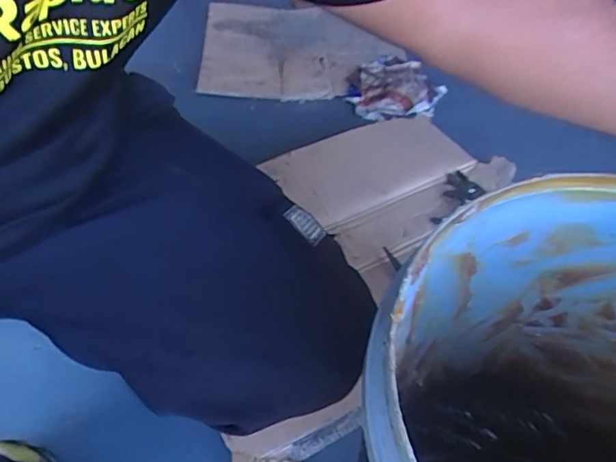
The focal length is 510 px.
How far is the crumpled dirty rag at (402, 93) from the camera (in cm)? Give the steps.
Opposite edges: (345, 97), (447, 89)
Real span ≈ 20.1 cm
Span in the image = √((447 - 345)² + (97 - 89)²) = 102 px
Distance = focal length · real span / span in the image = 510 · 20.1 / 102 = 100.5 cm
